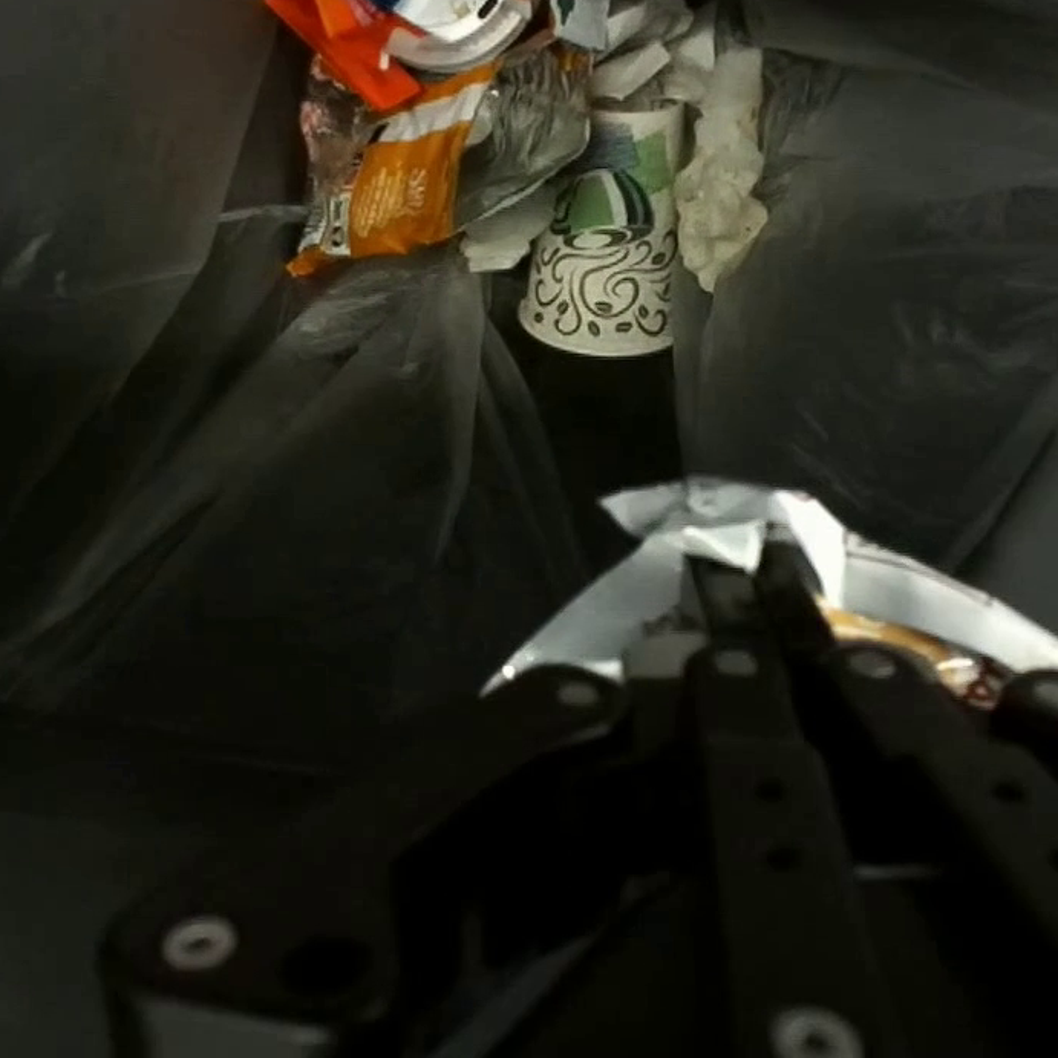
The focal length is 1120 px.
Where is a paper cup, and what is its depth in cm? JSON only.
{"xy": [607, 248], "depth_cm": 51.7}
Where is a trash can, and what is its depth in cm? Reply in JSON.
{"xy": [219, 496], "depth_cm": 48.5}
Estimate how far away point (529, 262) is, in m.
0.542
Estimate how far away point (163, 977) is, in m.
0.082
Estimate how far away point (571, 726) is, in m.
0.116
